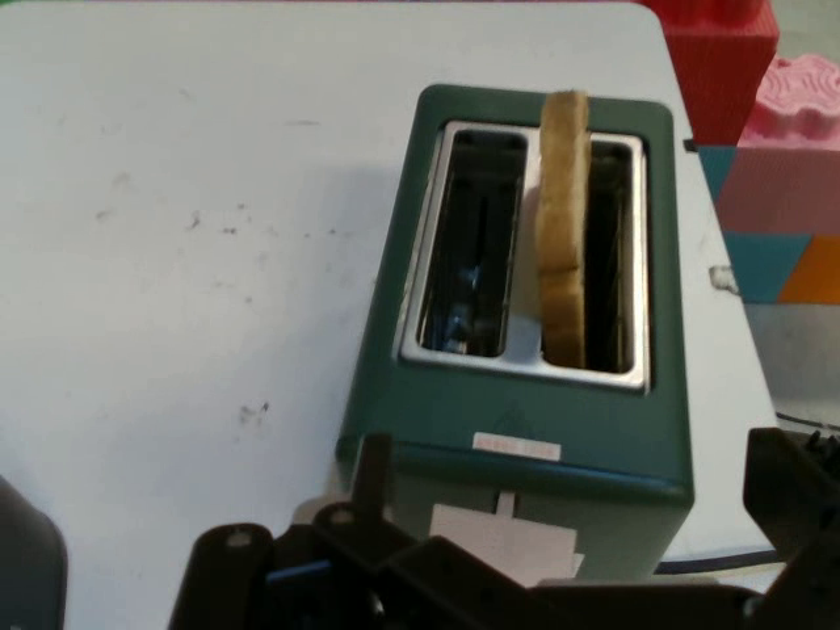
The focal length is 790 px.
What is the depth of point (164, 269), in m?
0.544
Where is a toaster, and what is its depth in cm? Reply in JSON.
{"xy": [525, 435], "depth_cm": 28.4}
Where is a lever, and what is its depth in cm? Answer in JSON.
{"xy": [507, 538], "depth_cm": 30.1}
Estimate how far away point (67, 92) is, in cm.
65.5
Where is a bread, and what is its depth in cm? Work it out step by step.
Location: (565, 250)
Endpoints: (535, 228), (584, 229)
Span in pixels = √((584 - 535)² + (229 - 228)²) = 49 px
Physical span ≈ 1.8 cm
Distance from the camera = focal length · physical span / span in pixels = 790 · 1.8 / 49 = 29.0 cm
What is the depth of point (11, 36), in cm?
70.0
